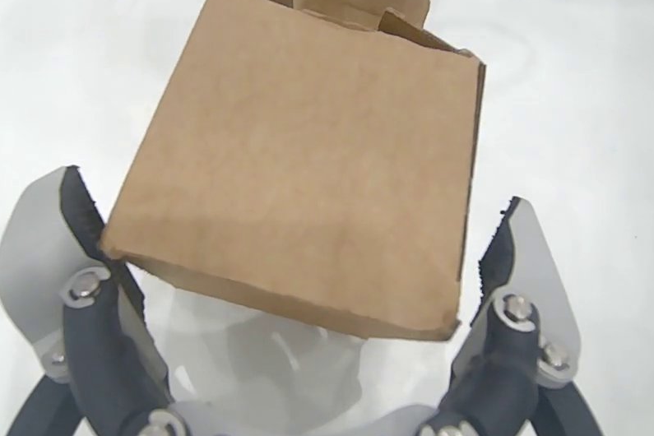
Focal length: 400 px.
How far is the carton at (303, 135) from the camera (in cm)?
10.0
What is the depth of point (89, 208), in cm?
9.8
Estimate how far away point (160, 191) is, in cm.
9.0
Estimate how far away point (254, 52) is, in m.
0.107
